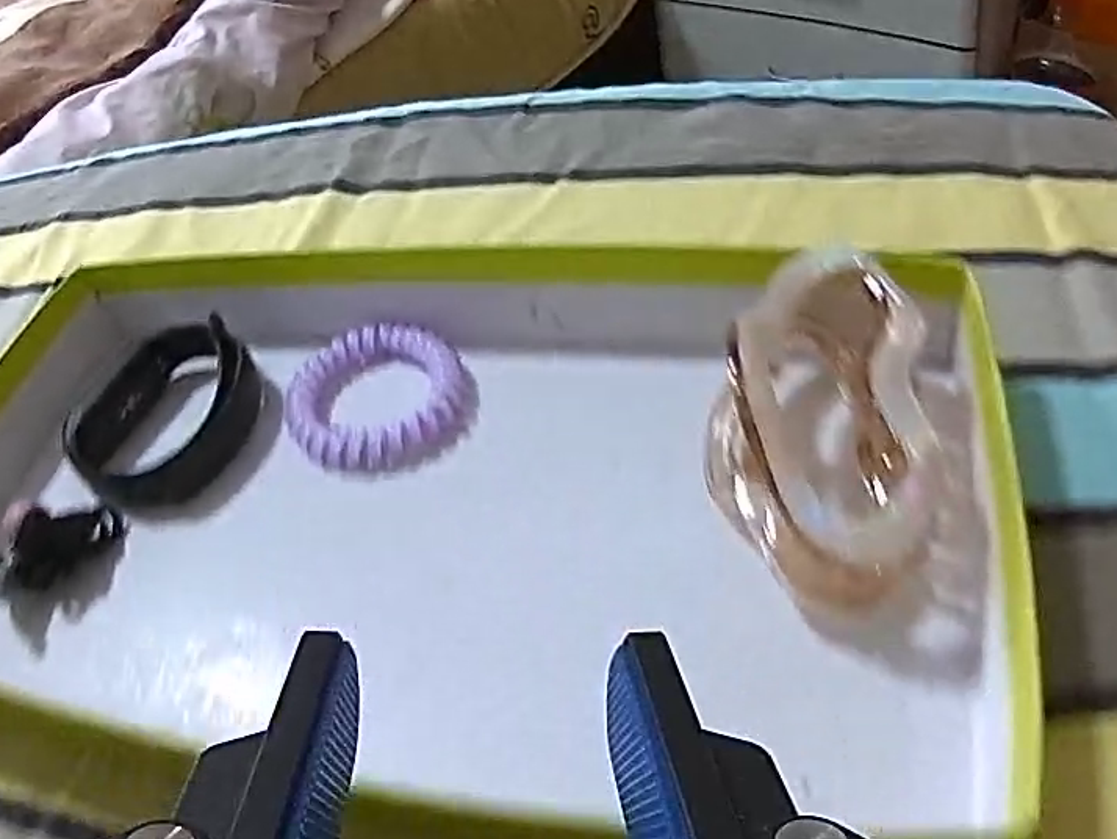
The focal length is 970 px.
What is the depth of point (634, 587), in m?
0.210
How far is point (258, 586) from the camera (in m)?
0.231
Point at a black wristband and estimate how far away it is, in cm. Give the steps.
Pixel: (138, 384)
Edges: (96, 495), (245, 345)
Size in the image = √((245 - 96)² + (495 - 345)²) = 211 px
True size ≈ 6.0 cm
Depth = focal length · true size / size in the image = 970 · 6.0 / 211 = 27.6 cm
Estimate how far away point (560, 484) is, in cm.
23.5
